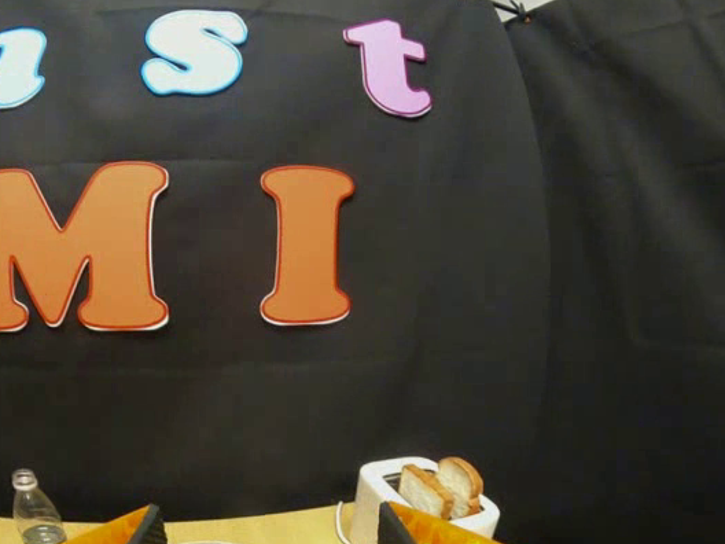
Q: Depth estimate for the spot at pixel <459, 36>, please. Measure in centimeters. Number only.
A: 96.4
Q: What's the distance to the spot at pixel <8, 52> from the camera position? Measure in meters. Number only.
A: 0.541
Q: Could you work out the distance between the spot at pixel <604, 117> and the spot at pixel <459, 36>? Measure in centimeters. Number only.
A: 42.6
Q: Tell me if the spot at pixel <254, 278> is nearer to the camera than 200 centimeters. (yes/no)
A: Yes.
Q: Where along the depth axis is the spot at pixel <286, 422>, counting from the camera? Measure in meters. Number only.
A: 0.740
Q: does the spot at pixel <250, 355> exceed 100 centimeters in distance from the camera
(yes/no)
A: No.
